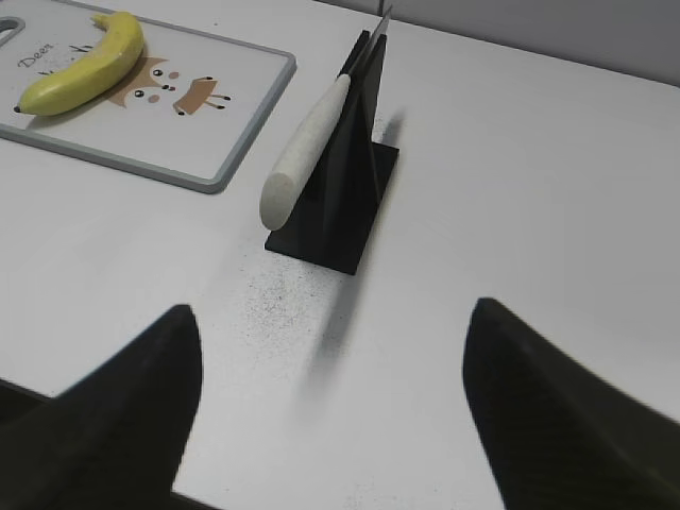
What's the z-distance of the handle at pixel (x=309, y=154) from the camera (m)? Roughly is fine. Use a full sentence.
Answer: Measured from the camera, the handle at pixel (x=309, y=154) is 0.29m away.
closest to cam between the spot at (x=338, y=45) and the spot at (x=256, y=493)? Use a full sentence.
Answer: In the comparison between the spot at (x=338, y=45) and the spot at (x=256, y=493), the closer to the camera is the spot at (x=256, y=493).
camera to the spot at (x=228, y=26) distance pls
Answer in m. Roughly is fine. Use a full sentence.
Answer: The distance between the camera and the spot at (x=228, y=26) comes out to 0.62m.
From the camera, how far is the spot at (x=304, y=381) (m)? Roughly is fine. Use a full sentence.
Answer: In this image, the depth of the spot at (x=304, y=381) is roughly 0.36m.
i need the depth for the spot at (x=339, y=353)
Answer in m. Roughly is fine. Use a full sentence.
Answer: The range from the camera to the spot at (x=339, y=353) is 0.37m.
